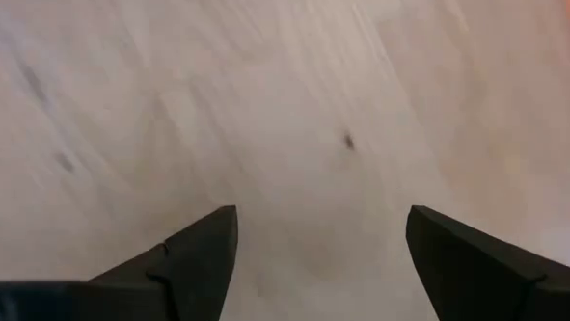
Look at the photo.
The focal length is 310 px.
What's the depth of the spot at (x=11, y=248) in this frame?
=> about 0.097 meters
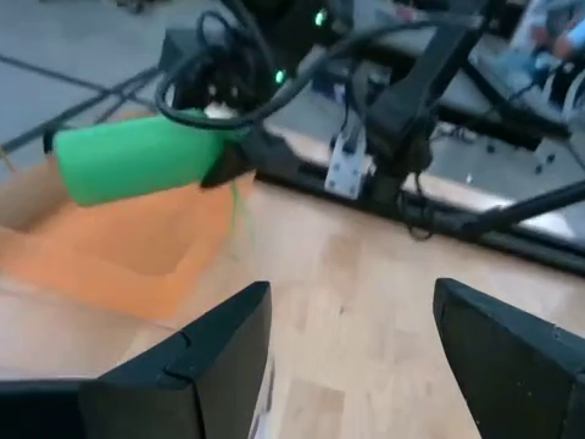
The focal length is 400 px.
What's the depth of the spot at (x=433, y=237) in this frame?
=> about 0.560 meters
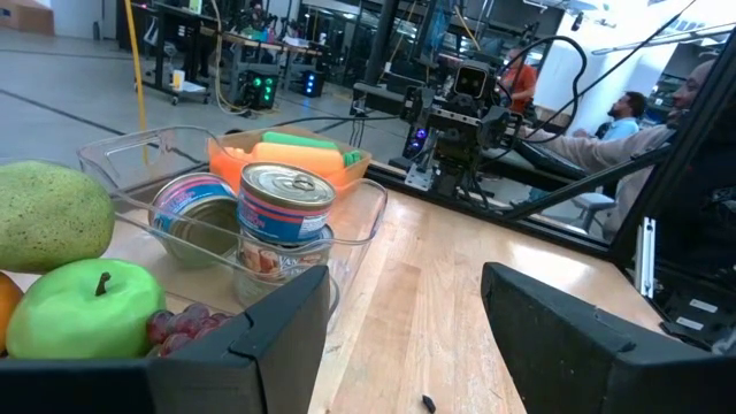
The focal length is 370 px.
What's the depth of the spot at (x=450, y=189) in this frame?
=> about 0.757 meters
